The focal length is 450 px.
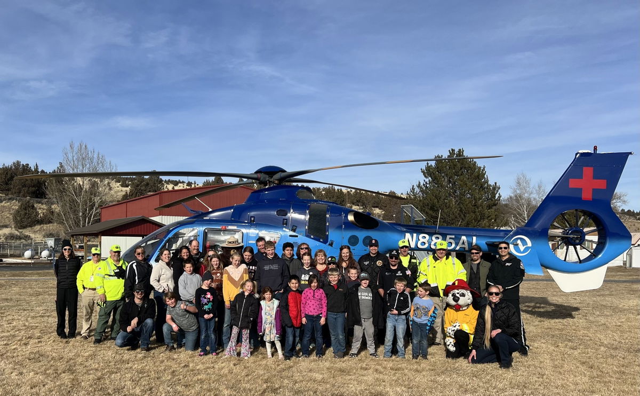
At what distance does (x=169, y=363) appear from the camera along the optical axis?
7.10 metres

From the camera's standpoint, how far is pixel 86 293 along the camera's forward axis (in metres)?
8.41

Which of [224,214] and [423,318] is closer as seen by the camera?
[423,318]

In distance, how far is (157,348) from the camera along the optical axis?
26.2ft

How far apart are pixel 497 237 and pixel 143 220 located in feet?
79.6

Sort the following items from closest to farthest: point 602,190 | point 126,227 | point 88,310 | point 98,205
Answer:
1. point 88,310
2. point 602,190
3. point 126,227
4. point 98,205

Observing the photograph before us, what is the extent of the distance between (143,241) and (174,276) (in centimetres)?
251

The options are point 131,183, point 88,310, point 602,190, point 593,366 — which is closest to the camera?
point 593,366

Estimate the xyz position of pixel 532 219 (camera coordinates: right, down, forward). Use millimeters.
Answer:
(4875, 497, 10438)

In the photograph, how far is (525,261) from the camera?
9.99m

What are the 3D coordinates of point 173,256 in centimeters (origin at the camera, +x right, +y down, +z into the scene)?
(-277, 111, 855)

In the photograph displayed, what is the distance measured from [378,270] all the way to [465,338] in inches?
72.6

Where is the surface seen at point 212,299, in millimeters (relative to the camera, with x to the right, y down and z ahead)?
(-1790, 1675, 7523)

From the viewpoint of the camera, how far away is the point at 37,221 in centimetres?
5462

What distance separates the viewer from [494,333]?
7.15 metres

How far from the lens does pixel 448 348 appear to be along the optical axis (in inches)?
296

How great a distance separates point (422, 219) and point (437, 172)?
1924cm

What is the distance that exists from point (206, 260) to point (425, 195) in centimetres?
2543

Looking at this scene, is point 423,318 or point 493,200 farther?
point 493,200

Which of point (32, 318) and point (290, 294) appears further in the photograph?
point (32, 318)

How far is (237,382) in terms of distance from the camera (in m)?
6.25

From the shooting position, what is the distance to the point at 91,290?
27.7 feet

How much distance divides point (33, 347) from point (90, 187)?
37.6m
